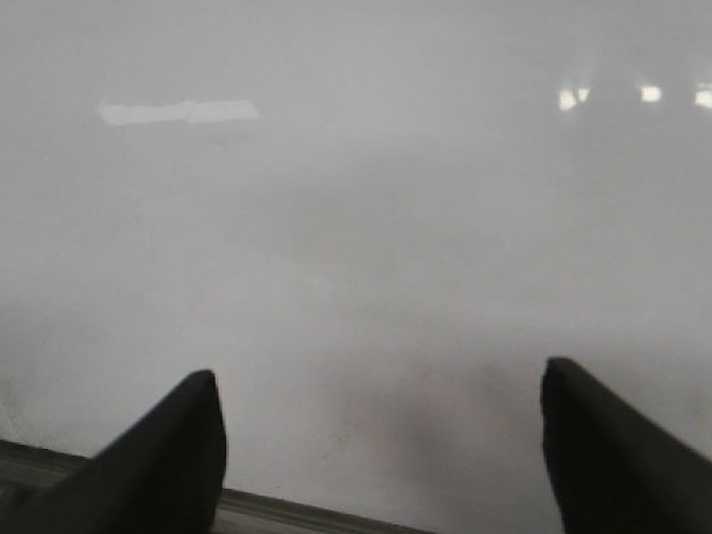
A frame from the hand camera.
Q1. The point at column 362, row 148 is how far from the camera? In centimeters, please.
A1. That's 19 centimeters.

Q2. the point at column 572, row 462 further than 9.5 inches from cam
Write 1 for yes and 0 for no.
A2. 0

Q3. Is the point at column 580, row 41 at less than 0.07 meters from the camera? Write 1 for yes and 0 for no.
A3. 0

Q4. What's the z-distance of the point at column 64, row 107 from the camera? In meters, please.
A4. It's about 0.23 meters away.

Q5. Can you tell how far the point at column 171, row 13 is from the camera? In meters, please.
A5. Depth: 0.21 meters.

